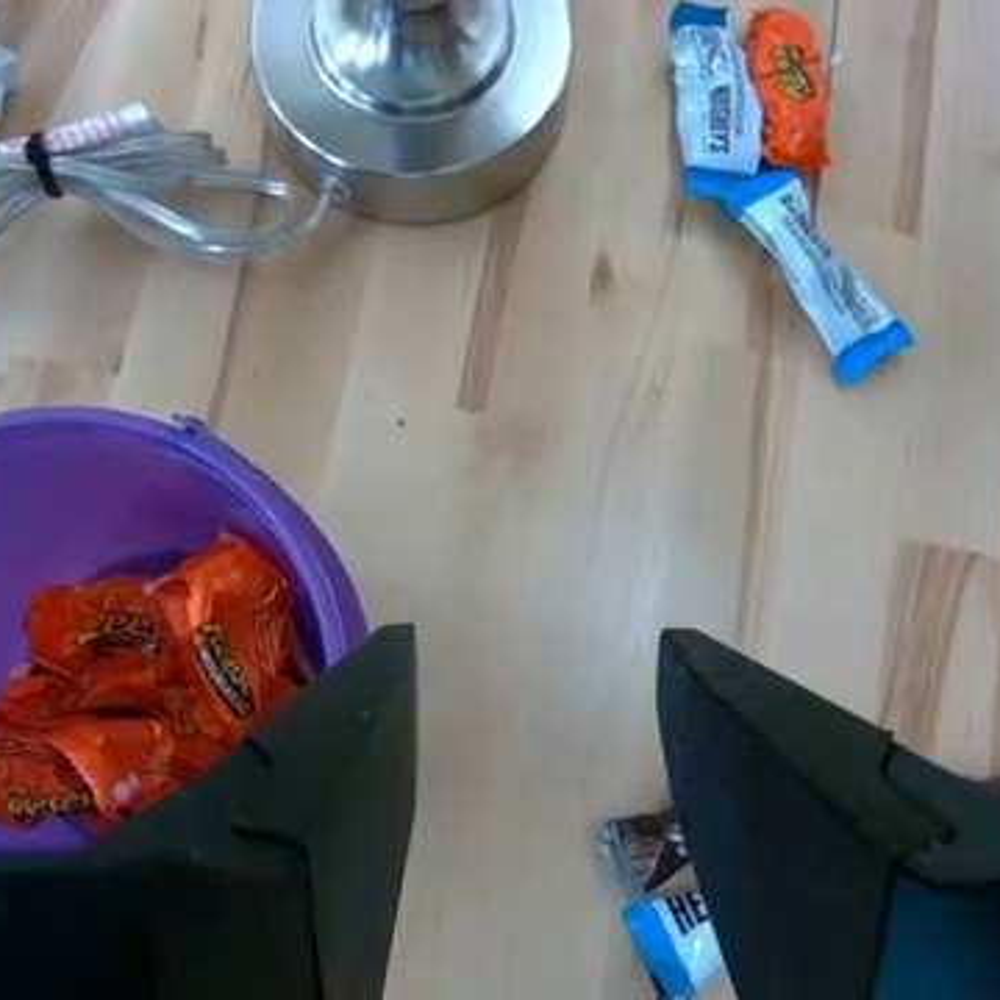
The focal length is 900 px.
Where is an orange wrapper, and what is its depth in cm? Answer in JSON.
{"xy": [790, 68], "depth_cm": 36.7}
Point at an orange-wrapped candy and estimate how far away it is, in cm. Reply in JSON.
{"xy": [165, 668], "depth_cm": 29.3}
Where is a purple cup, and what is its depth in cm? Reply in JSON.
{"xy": [59, 495], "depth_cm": 26.8}
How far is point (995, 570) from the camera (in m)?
0.34
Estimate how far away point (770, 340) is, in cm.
36.0
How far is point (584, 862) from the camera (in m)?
0.32
